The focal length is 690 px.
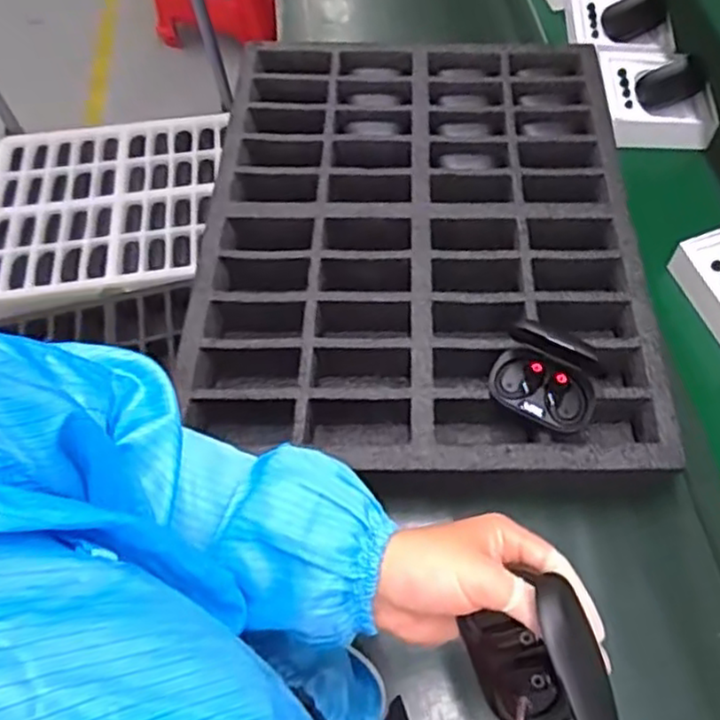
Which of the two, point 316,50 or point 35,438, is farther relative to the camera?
point 316,50

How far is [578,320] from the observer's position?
644 millimetres

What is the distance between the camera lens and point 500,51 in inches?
31.41

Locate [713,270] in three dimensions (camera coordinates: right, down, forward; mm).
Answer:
(382, -97, 699)

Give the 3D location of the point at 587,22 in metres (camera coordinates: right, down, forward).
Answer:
(0.334, -0.496, 0.925)

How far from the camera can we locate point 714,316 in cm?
69.8

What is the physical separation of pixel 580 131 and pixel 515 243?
0.178m

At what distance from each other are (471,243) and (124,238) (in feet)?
3.285

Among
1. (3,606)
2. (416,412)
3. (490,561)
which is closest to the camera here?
(3,606)

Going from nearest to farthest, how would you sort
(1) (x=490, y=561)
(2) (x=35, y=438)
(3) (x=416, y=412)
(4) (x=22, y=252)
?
1. (2) (x=35, y=438)
2. (1) (x=490, y=561)
3. (3) (x=416, y=412)
4. (4) (x=22, y=252)

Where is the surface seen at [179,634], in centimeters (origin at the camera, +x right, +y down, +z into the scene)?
(-6.1, 9.3, 26.3)

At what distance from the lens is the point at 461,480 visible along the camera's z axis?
1.902 ft

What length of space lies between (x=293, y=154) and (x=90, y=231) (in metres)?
0.900

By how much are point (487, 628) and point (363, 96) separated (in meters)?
0.614

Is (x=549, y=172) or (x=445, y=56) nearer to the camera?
(x=549, y=172)

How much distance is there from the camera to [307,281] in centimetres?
67.3

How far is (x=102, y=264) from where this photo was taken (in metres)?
1.439

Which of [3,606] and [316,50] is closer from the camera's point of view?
[3,606]

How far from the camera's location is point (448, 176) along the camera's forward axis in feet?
2.367

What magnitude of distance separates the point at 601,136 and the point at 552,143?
0.058 metres

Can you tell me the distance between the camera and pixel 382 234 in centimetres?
69.3

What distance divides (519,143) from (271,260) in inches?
12.02

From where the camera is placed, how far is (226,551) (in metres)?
0.390
